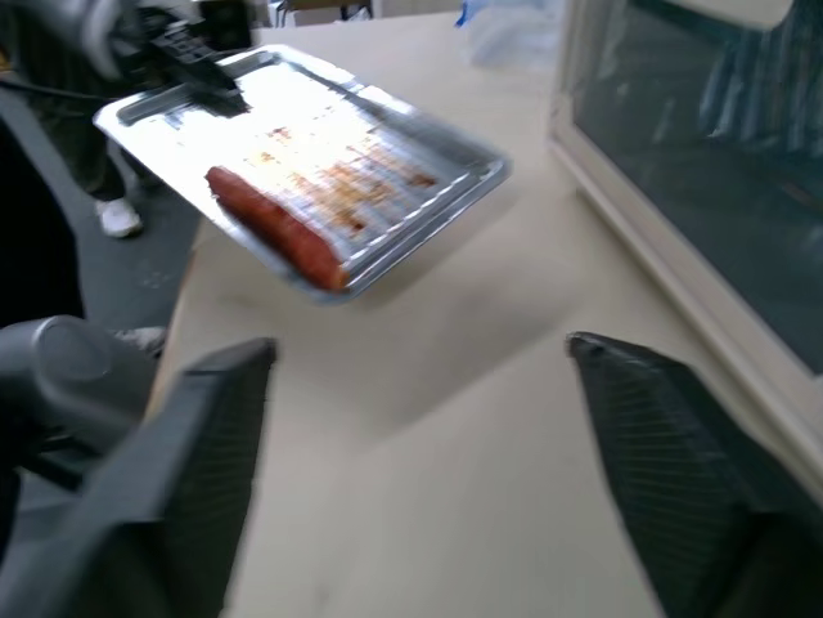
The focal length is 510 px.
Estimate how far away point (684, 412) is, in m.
0.07
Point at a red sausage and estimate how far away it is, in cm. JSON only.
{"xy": [273, 224], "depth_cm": 23.9}
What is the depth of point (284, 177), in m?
0.29
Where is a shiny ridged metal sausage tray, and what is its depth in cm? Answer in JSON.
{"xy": [338, 140], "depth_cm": 31.9}
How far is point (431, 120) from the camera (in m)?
0.32
